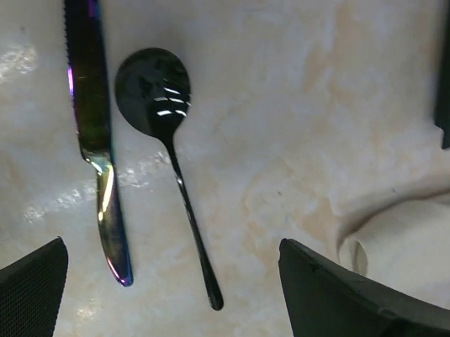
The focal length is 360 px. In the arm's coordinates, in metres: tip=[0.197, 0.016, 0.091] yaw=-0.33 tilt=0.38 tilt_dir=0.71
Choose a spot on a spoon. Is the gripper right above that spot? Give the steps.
Spoon: at (150, 79)
Where the gripper would land: (146, 164)
Offset right in the image ~ 0.001 m
Offset up in the image ~ 0.054 m
Image right, in the arm's axes = (cos(yaw), sin(yaw)) = (cos(-0.33), sin(-0.33)) = (0.946, -0.324)
Image up, in the arm's axes = (-sin(yaw), cos(yaw)) = (0.324, 0.946)
Move = offset right * image right + offset up * image up = 0.001 * (0.946, -0.324) + 0.054 * (0.324, 0.946) = (0.018, 0.051) m
Target = tip + move = (0.197, 0.016) + (0.018, 0.051) = (0.215, 0.067) m
Length of the move = sqrt(0.018**2 + 0.051**2) = 0.054 m
Lined up (within 0.02 m)? 0.054 >= 0.02, so no
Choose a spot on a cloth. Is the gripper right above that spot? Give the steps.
Cloth: at (438, 247)
Where the gripper would land: (146, 164)
Offset right in the image ~ 0.207 m
Offset up in the image ~ -0.070 m
Image right, in the arm's axes = (cos(yaw), sin(yaw)) = (cos(-0.33), sin(-0.33)) = (0.946, -0.324)
Image up, in the arm's axes = (-sin(yaw), cos(yaw)) = (0.324, 0.946)
Move = offset right * image right + offset up * image up = 0.207 * (0.946, -0.324) + (-0.070) * (0.324, 0.946) = (0.173, -0.133) m
Target = tip + move = (0.197, 0.016) + (0.173, -0.133) = (0.370, -0.117) m
Length of the move = sqrt(0.173**2 + (-0.133)**2) = 0.218 m
Lined up (within 0.02 m)? 0.218 >= 0.02, so no
